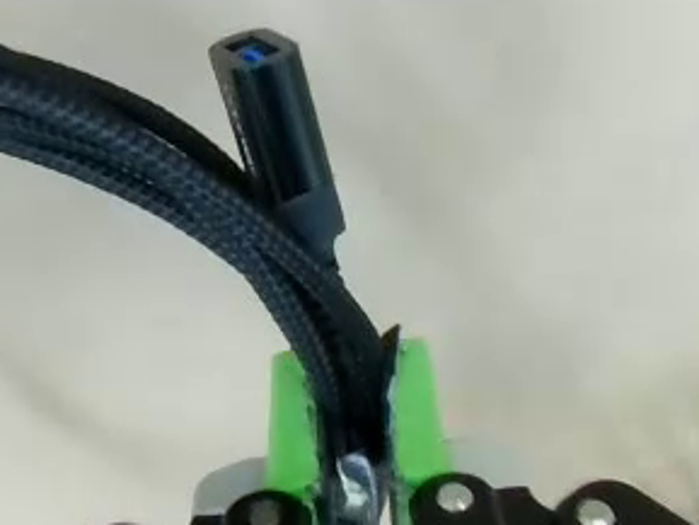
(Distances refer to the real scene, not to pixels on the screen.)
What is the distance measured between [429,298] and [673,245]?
3.07 inches

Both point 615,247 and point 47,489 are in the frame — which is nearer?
point 615,247

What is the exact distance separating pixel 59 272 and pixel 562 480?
0.19 meters

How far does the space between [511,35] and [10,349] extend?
192 millimetres

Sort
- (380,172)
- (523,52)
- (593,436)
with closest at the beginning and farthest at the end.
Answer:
(523,52), (380,172), (593,436)

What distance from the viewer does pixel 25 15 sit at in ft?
0.72

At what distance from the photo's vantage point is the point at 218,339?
28.0cm

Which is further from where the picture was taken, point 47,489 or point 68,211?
point 47,489

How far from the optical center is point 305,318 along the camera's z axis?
0.14 meters

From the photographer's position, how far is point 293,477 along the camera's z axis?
0.380 ft

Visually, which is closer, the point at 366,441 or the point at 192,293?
the point at 366,441

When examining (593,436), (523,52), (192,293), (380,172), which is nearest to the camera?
(523,52)

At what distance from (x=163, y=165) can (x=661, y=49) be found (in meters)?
0.16

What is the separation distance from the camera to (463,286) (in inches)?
10.56

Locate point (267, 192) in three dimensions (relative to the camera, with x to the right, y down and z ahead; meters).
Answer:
(-0.012, -0.011, 0.131)

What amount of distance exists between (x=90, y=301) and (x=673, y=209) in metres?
0.18

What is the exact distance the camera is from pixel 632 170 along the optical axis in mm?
246

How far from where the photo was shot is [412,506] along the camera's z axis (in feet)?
0.35

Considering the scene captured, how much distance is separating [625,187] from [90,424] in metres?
0.20

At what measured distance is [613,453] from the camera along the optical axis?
1.011 ft

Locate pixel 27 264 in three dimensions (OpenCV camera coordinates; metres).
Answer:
(-0.101, 0.001, 0.265)

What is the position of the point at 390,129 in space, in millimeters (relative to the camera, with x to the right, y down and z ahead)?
(12, -36, 239)

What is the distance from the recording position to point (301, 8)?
220mm
